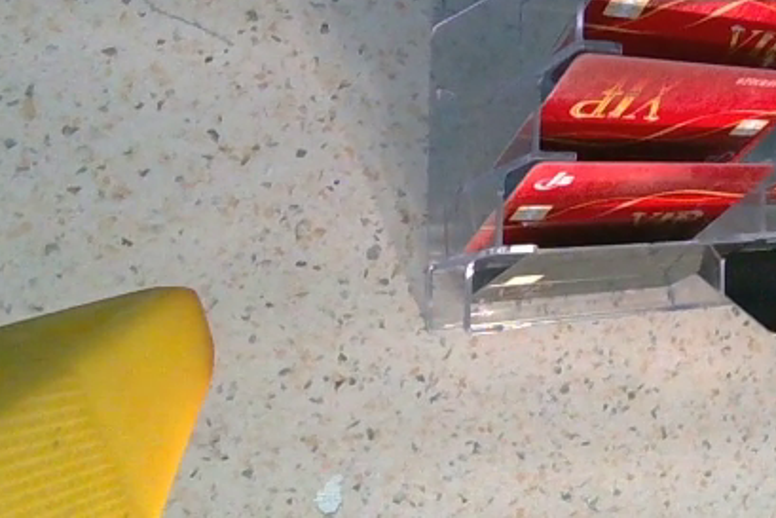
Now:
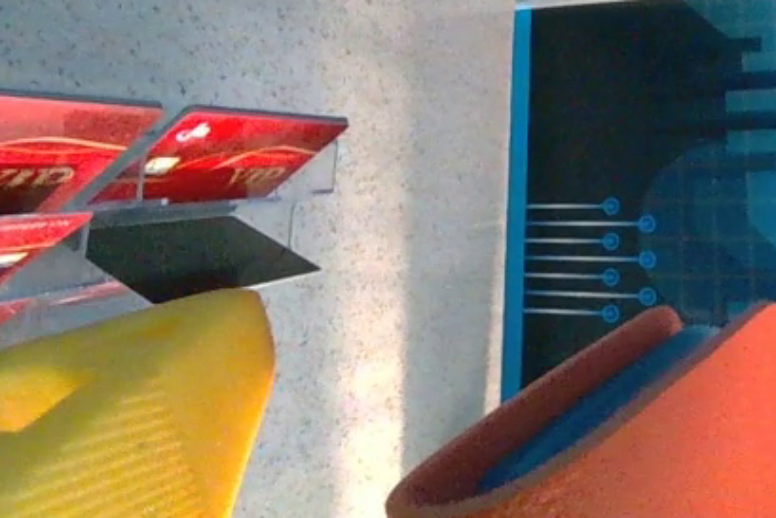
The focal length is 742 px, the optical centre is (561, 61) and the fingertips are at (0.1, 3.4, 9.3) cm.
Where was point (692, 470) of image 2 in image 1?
out of view
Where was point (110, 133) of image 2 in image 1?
out of view
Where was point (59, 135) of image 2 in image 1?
out of view
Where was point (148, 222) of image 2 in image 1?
out of view
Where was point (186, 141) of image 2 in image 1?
out of view
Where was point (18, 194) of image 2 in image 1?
[759, 59]
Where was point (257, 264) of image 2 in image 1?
out of view
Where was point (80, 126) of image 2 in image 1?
out of view
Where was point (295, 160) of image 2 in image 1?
out of view
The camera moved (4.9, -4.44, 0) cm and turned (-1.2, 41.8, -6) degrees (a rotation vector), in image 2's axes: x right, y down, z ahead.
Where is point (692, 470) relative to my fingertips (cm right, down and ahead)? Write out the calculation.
Match in image 1: out of view, so can't triangulate
Estimated depth ≈ 9.5 cm
Right of the camera = (x − centre x) × depth / focal length = (692 − 561) × 9.5 / 742 = 1.7 cm
Down from the camera = (y − centre y) × depth / focal length = (470 − 61) × 9.5 / 742 = 5.2 cm
From the fingertips = (right, down, depth) − fingertips = (1.7, 5.2, 9.5) − (0.1, 3.4, 9.3) = (1.6, 1.8, 0.2) cm
Between the fingers? maybe
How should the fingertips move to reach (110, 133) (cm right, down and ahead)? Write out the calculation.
Match in image 1: out of view, so can't triangulate
Estimated depth ≈ 20.8 cm
Right of the camera ≈ -12.8 cm
Down from the camera ≈ 2.1 cm
From the fingertips = (right, down, depth) − fingertips = (-12.8, 2.1, 20.8) − (0.1, 3.4, 9.3) = (-12.9, -1.3, 11.5) cm
Between the fingers? no
